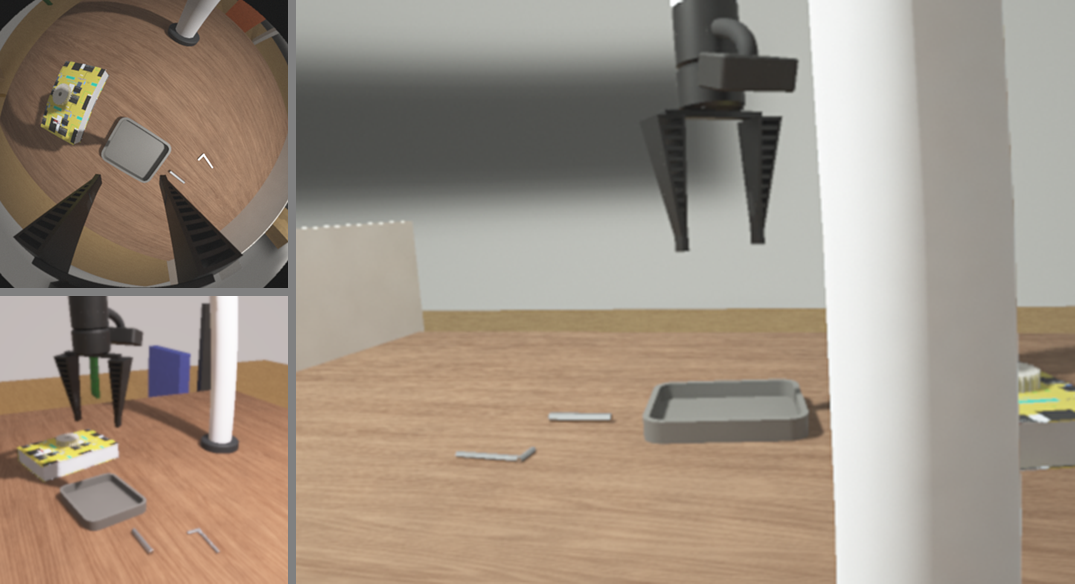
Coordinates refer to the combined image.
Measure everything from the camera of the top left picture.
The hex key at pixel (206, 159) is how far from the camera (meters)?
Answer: approx. 0.272 meters
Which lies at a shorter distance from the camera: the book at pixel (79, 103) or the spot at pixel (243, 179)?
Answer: the book at pixel (79, 103)
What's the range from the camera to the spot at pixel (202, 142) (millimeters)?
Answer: approx. 268 millimeters
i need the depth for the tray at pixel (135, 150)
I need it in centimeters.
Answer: approx. 26.3 centimeters
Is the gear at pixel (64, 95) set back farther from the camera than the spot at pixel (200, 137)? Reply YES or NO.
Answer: NO
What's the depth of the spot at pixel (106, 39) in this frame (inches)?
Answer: approx. 8.2 inches
